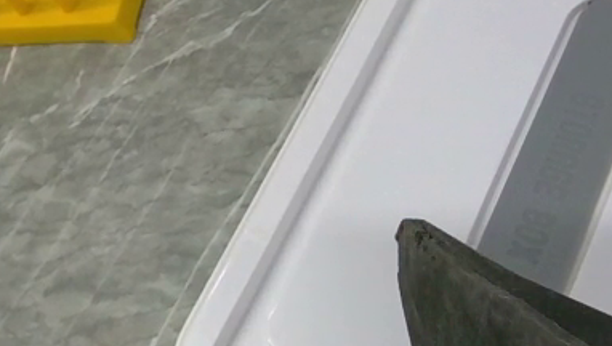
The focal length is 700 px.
the spot at pixel (500, 156) further from lens than the spot at pixel (143, 212)
Yes or no?
no
What's the z-distance of the spot at pixel (169, 207) from the camera in centimeters? Use a full sentence.
The spot at pixel (169, 207) has a depth from the camera of 32.5 cm.
Please identify which of the spot at pixel (492, 221) and the spot at pixel (385, 20) is nearest the camera. Use a full sentence.
Between the spot at pixel (492, 221) and the spot at pixel (385, 20), the lens is nearest to the spot at pixel (492, 221).
